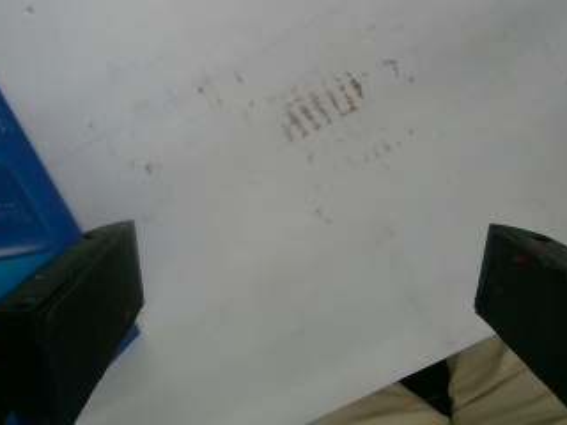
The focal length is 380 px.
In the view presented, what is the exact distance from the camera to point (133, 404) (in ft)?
1.063

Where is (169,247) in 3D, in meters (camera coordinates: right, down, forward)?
(-0.095, 0.029, 0.315)

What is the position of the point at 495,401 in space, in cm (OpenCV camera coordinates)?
(25.4, 22.7, 46.9)

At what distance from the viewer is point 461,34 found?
0.310 meters

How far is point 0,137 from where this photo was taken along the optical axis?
10.59 inches

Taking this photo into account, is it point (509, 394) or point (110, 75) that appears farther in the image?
point (509, 394)

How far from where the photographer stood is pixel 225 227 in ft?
1.034

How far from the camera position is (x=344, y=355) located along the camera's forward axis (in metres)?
0.330

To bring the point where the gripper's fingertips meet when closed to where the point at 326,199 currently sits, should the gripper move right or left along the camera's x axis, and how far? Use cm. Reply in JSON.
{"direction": "right", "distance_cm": 2.9}

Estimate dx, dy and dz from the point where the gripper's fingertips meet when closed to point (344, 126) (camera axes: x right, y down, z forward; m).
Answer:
(0.043, -0.076, 0.200)

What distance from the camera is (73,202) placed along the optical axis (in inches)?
12.10

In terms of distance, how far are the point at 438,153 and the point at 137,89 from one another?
0.249 metres

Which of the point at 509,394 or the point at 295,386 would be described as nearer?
the point at 295,386

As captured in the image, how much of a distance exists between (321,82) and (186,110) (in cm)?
11.0

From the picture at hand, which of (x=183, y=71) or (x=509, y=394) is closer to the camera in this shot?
(x=183, y=71)

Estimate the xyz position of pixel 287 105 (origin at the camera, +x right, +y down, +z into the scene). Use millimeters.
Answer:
(3, -86, 309)

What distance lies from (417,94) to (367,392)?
25.4 cm

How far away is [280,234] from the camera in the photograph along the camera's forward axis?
318 millimetres

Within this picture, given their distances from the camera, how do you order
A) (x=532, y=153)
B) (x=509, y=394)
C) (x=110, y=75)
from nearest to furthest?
1. (x=110, y=75)
2. (x=532, y=153)
3. (x=509, y=394)

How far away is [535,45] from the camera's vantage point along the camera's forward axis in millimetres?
313

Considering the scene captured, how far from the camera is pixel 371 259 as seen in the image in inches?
12.73

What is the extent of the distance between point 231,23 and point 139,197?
157 millimetres

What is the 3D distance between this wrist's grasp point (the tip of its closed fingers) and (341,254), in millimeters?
215

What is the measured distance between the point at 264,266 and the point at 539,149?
0.246m

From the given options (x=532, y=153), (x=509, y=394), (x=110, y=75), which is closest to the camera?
(x=110, y=75)

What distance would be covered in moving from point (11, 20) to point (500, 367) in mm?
606

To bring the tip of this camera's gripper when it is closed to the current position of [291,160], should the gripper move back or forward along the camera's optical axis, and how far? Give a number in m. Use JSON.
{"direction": "forward", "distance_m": 0.200}
